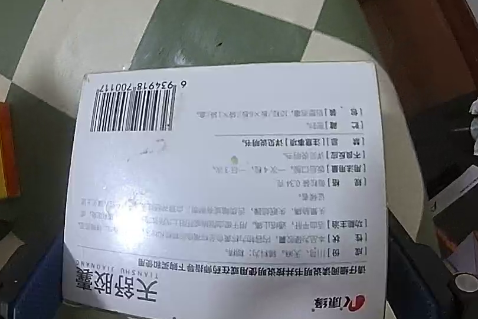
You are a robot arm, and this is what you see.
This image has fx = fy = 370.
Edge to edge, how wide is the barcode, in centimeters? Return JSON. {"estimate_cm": 1.2}
